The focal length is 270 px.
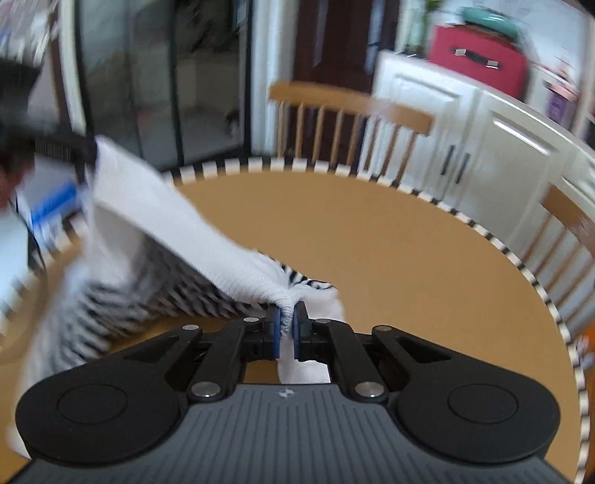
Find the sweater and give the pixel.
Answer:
(179, 238)

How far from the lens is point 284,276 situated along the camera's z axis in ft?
0.529

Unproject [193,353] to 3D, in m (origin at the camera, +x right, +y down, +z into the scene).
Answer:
(-0.029, 0.033, 0.079)

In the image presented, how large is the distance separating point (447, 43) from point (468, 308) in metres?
1.062

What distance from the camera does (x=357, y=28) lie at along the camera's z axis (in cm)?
135.8

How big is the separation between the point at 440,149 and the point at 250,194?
0.914 m

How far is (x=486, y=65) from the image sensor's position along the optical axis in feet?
2.156

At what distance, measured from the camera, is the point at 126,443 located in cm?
3.5

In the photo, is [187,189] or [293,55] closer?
[187,189]

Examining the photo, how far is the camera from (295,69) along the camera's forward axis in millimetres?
1914

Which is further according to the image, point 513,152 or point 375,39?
point 375,39

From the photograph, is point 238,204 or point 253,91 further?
point 253,91

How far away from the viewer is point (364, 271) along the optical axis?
366mm

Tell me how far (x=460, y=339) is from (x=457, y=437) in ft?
1.057

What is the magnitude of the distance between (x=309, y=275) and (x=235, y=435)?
317 mm

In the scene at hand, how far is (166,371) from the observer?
60 mm

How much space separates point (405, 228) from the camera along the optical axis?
44.4 cm

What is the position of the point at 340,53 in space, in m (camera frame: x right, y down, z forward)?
(0.378, -1.364, 1.555)
